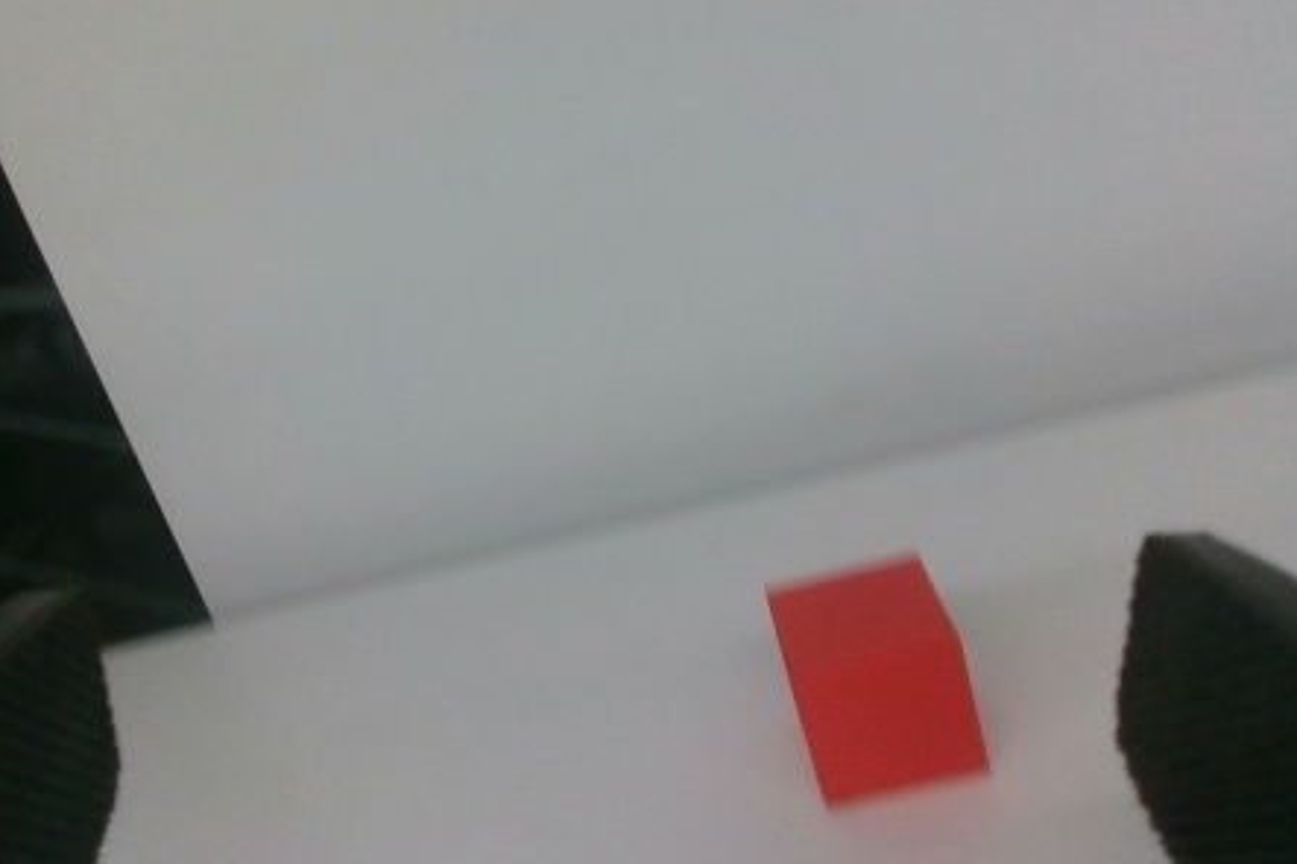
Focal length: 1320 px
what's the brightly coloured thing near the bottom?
it's a plain block, shaped like a cube.

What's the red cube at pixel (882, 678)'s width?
4.9 centimeters.

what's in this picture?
a red block sits on a white surface in front of a plain white wall or panel, with two dark gripper fingers at the sides and a dark area at the left.

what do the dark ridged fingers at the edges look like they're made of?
they look like black plastic or rubber.

